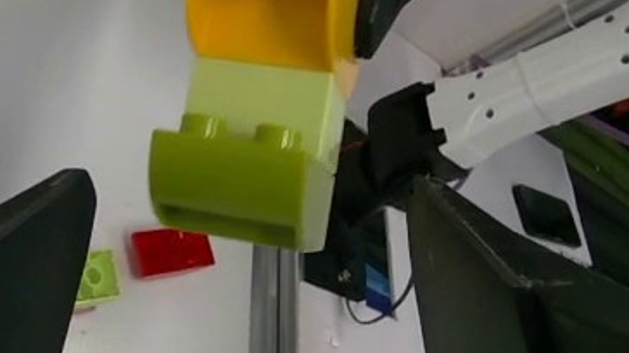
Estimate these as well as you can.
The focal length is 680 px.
The green brick at column 235, row 186 sits two centimetres from the gripper's fingertips.
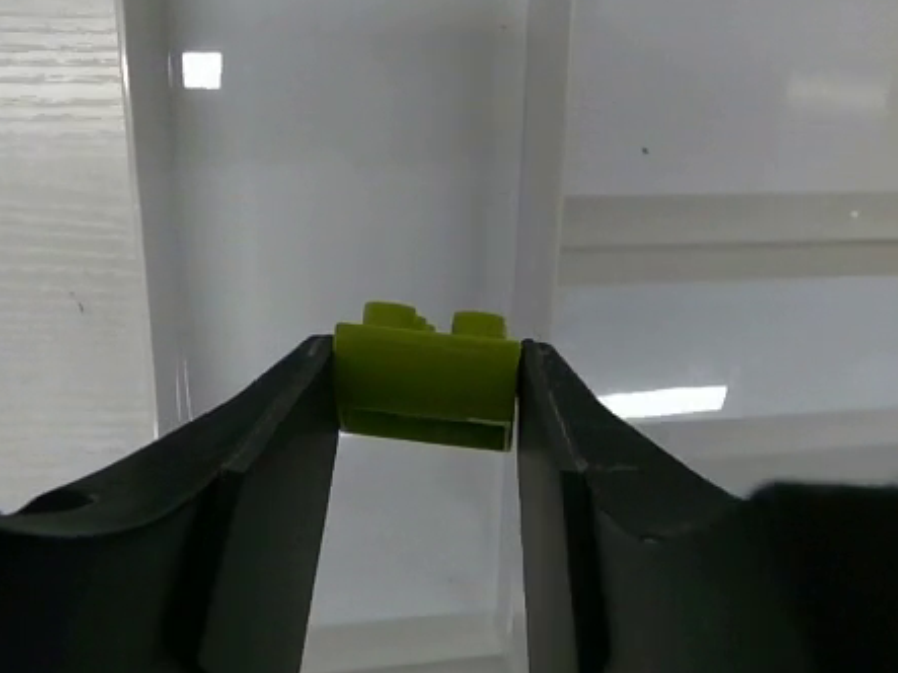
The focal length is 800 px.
The brick at column 428, row 378 sits one centimetre from the gripper's fingertips.
